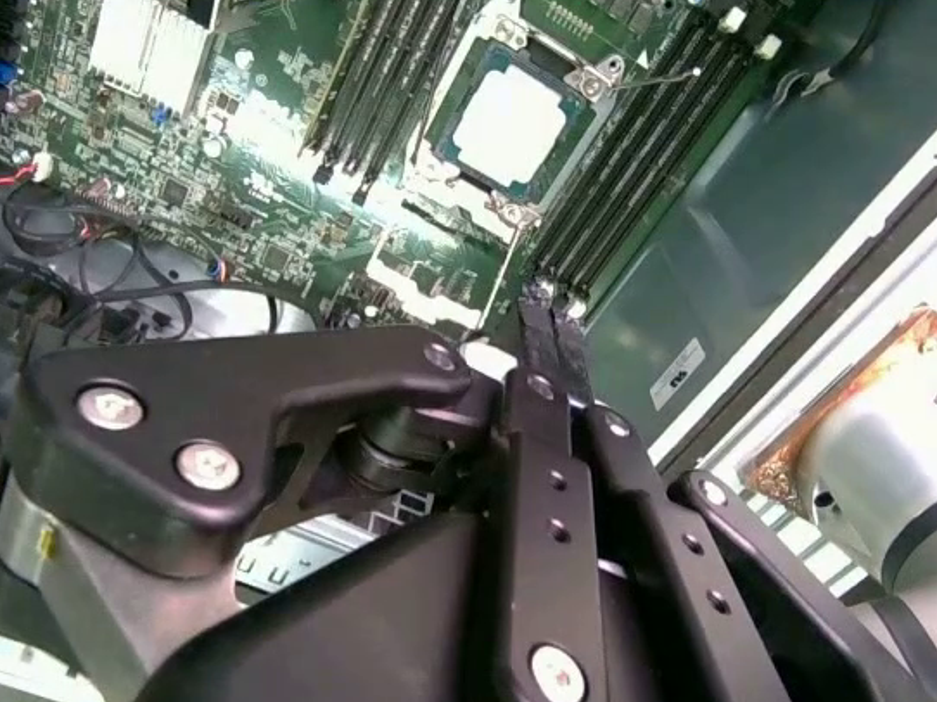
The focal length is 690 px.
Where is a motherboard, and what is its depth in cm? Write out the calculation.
Position in the image: (393, 149)
Endpoints: (0, 155), (707, 155)
Apparent size = 707 − 0 = 707 px
Actual size ≈ 35.0 cm
Depth = focal length × actual size ÷ apparent size = 690 × 35.0 ÷ 707 = 34.2 cm
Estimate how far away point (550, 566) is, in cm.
7.5
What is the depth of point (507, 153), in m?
0.326
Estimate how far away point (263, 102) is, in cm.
32.3
